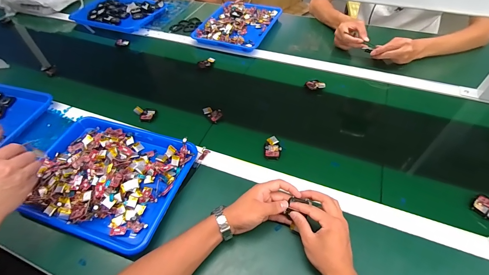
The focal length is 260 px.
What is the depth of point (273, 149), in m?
0.59
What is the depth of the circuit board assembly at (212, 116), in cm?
68.2
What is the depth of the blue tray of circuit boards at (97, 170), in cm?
55.2
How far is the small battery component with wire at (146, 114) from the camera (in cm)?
68.5
